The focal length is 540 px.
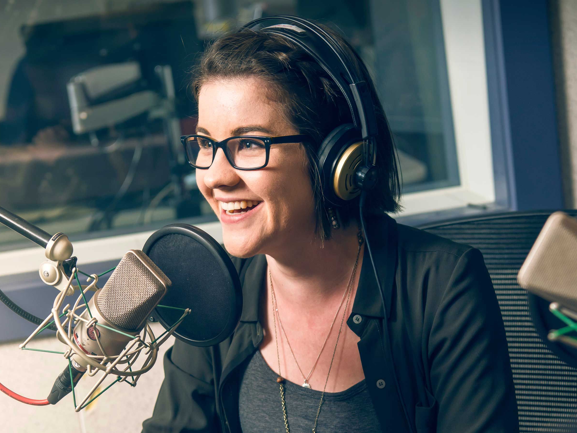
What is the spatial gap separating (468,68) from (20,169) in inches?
70.2

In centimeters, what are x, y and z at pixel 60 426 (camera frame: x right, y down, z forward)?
(-59, 54, 141)

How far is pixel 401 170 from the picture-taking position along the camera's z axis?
1076 mm

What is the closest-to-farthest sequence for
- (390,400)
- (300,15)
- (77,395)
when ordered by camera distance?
(390,400) < (77,395) < (300,15)

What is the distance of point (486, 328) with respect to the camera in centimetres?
82

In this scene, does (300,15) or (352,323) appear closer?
(352,323)

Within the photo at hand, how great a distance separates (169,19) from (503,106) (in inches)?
52.2

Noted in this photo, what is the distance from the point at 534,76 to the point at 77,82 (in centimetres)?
134

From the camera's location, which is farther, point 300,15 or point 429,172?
point 300,15

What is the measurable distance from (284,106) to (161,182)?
126 cm

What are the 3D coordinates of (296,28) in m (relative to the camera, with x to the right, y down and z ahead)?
(0.01, -0.31, 0.90)

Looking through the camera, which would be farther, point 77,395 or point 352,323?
point 77,395

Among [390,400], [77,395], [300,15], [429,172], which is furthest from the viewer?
[300,15]

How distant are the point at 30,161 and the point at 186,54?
849 millimetres

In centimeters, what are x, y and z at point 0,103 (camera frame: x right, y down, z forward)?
(-122, -48, 234)

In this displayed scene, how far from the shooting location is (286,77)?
874 millimetres

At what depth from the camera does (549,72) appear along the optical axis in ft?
4.71

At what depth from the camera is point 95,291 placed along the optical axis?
64 centimetres

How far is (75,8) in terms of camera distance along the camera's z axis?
6.76 ft

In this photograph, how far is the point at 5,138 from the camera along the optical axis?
2.25m

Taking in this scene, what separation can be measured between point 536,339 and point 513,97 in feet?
2.60

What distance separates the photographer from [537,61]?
1430 mm

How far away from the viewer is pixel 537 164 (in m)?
1.47
